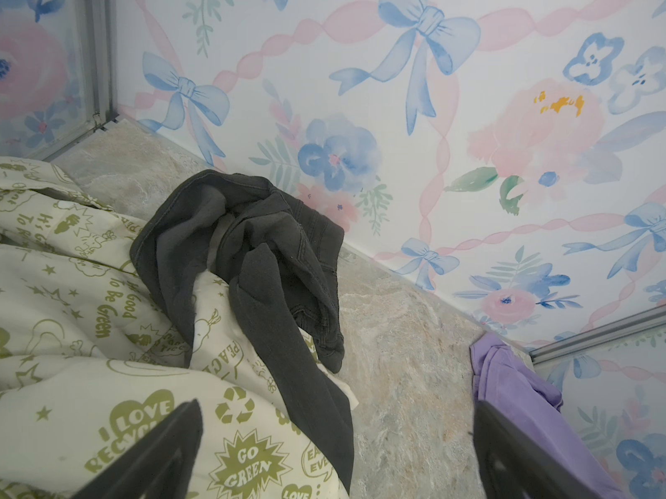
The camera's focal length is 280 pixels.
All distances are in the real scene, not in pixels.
(1) Q: distance between the spot at (59,450) and the spot at (140,205)? Round it. Use a full sentence.
Solution: The 3D distance between the spot at (59,450) and the spot at (140,205) comes to 34cm.
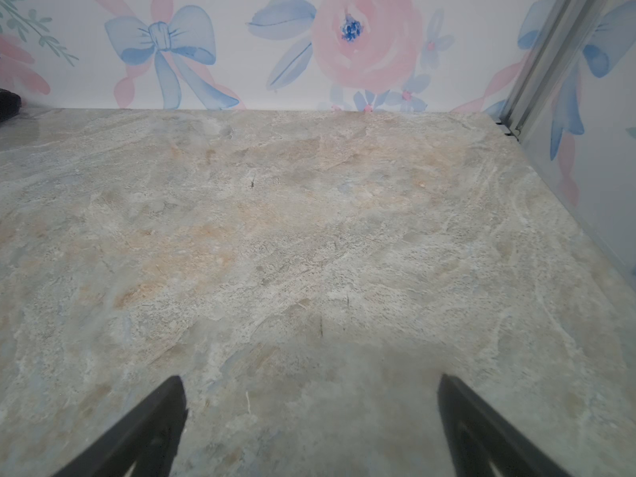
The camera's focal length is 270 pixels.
(2) Q: distance between the spot at (85,412) and the spot at (189,49)? Round it. Use a full sentence.
Solution: The 3D distance between the spot at (85,412) and the spot at (189,49) comes to 40cm.
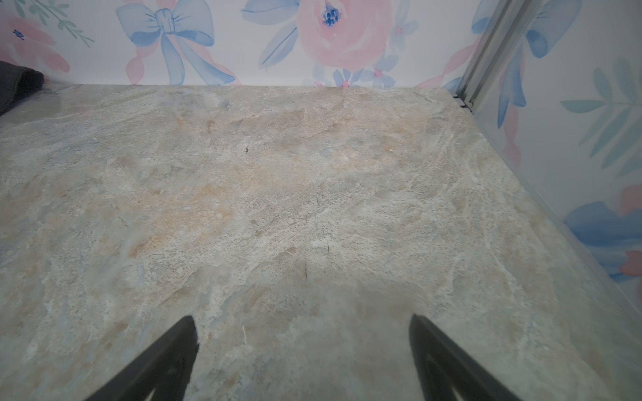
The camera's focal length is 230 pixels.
(3) Q: distance between the spot at (563,314) and the spot at (105,231)? Round it. Use a full sentence.
Solution: The 3D distance between the spot at (563,314) and the spot at (105,231) comes to 38cm.
